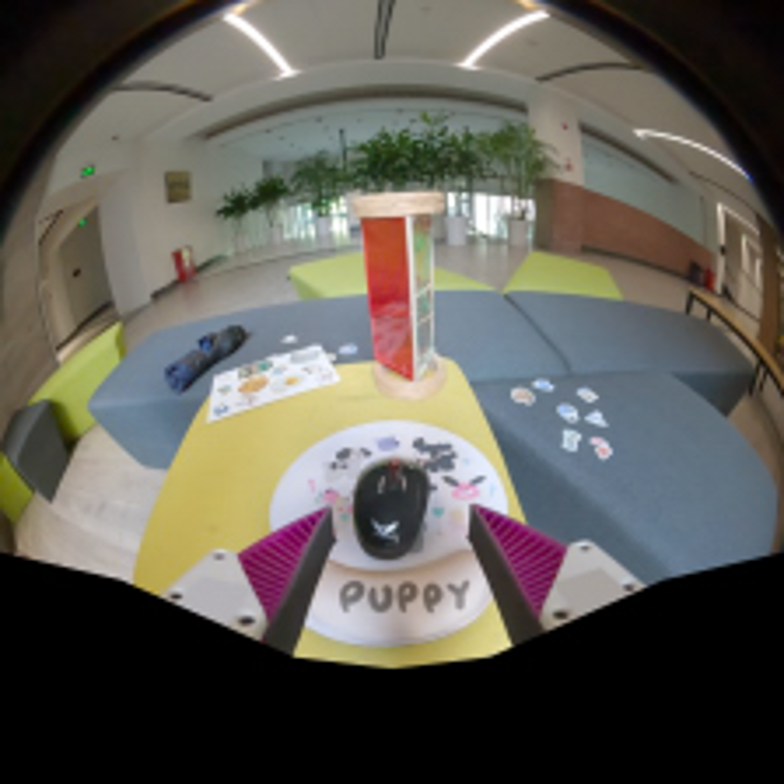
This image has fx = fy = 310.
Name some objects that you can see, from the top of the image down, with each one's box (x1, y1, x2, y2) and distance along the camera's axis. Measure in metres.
green potted plant: [486, 122, 556, 245], 2.831 m
green potted plant: [290, 150, 346, 238], 4.613 m
framed wall picture: [164, 172, 192, 203], 3.223 m
green potted plant: [248, 175, 290, 245], 4.676 m
green potted plant: [217, 186, 252, 252], 4.696 m
red wooden display stand: [354, 192, 444, 382], 0.283 m
red fire extinguisher box: [172, 245, 196, 284], 3.913 m
lime green stool: [504, 252, 623, 301], 1.122 m
lime green stool: [290, 252, 494, 301], 1.121 m
small sticker: [511, 388, 536, 406], 0.457 m
small sticker: [556, 402, 581, 424], 0.419 m
black computer mouse: [354, 458, 430, 560], 0.223 m

